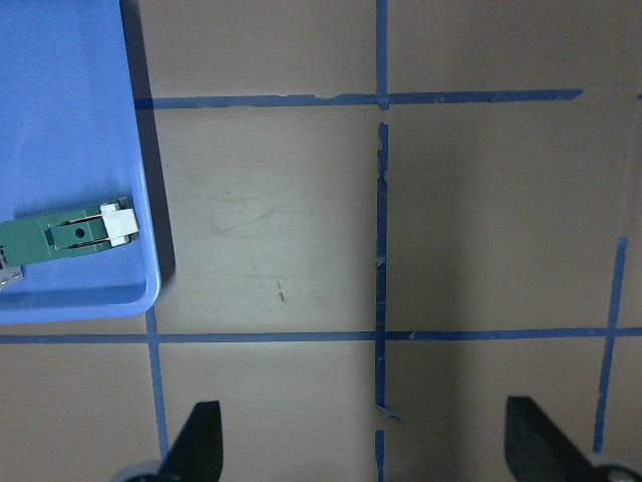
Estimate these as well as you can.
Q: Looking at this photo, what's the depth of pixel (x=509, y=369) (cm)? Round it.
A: Roughly 49 centimeters from the viewpoint.
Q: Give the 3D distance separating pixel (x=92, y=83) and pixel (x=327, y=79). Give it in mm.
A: My estimate is 219 millimeters.
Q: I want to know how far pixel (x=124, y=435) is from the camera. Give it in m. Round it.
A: Approximately 0.52 meters.
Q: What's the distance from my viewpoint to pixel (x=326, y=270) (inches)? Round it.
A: 19 inches, roughly.
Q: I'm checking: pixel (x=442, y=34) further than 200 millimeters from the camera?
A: yes
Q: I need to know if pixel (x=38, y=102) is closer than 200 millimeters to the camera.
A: no
